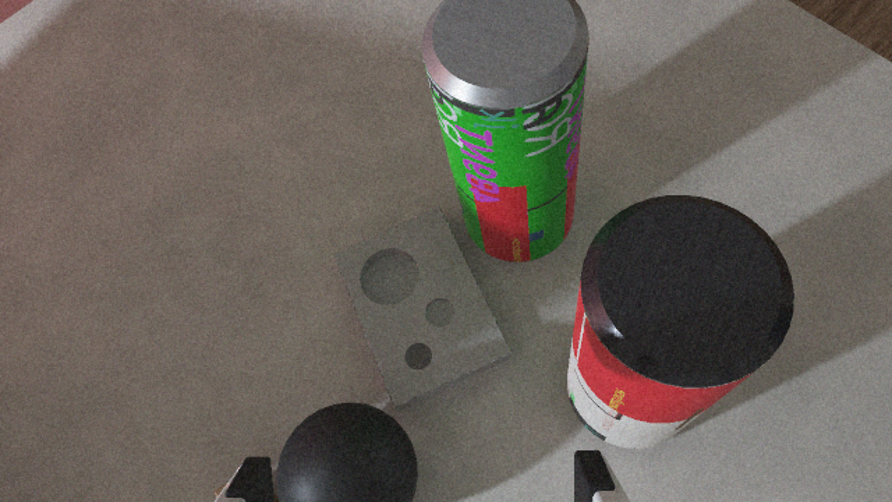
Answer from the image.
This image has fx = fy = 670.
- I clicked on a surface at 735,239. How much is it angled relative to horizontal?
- 0°.
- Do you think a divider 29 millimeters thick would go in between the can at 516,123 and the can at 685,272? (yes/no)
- Yes.
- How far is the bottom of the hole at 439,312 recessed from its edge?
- 3 millimeters.
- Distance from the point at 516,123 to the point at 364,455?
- 131 millimeters.
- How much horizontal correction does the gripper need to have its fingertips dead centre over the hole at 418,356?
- 68 millimeters.
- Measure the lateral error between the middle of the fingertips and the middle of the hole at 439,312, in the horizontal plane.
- 85 millimeters.
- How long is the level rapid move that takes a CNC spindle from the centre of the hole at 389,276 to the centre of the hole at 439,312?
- 31 millimeters.
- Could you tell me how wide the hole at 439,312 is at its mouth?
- 14 millimeters.
